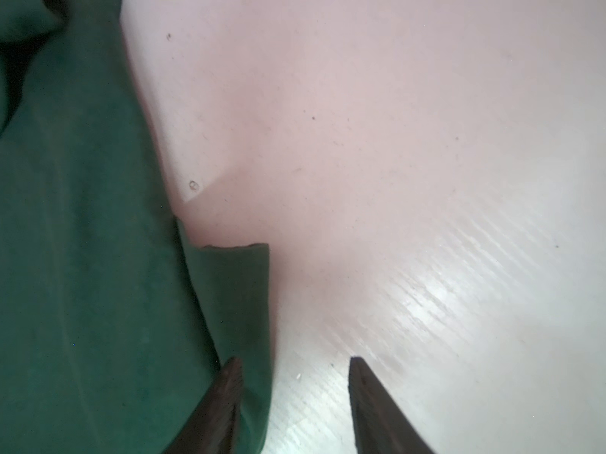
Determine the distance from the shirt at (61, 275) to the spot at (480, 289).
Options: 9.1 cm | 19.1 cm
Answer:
19.1 cm
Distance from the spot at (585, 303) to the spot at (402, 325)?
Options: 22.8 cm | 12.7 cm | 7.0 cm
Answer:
7.0 cm
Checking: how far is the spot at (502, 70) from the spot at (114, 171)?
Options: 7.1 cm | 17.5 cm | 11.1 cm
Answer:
17.5 cm
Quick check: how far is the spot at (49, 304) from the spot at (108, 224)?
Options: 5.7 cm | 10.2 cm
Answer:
5.7 cm
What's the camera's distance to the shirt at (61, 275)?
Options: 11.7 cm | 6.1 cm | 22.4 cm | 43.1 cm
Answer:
11.7 cm
